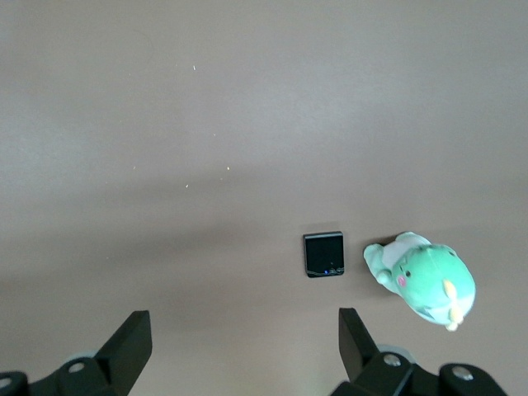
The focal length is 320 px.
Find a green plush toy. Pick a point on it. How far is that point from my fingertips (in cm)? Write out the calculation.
Where the fingertips would meet: pixel (244, 315), depth ~ 16.4 cm
Green plush toy: pixel (422, 271), depth ~ 43.6 cm
Forward = object depth - fingertip depth = 43.6 - 16.4 = 27.2 cm
Right of the fingertips ~ 22.6 cm
Down from the fingertips ~ 4.0 cm
Distance = sqrt(forward**2 + right**2 + down**2) = sqrt(27.2**2 + 22.6**2 + 4.0**2) = 35.6 cm
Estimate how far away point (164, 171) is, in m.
0.570
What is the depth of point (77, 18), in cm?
51.8
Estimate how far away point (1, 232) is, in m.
0.584
